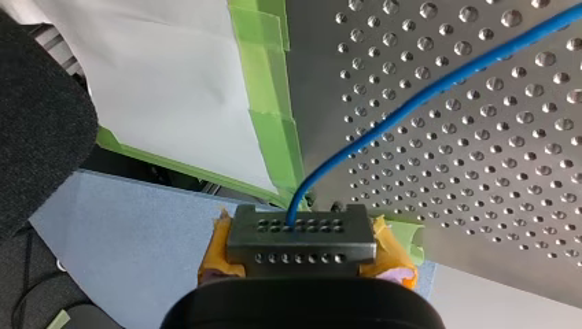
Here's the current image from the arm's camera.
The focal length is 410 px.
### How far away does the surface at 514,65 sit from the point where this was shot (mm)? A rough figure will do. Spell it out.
Two hundred twenty-six millimetres

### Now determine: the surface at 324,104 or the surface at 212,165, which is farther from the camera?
The surface at 212,165

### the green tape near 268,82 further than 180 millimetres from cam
Yes

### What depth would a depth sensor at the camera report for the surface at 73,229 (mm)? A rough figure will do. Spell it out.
Six hundred sixty-seven millimetres

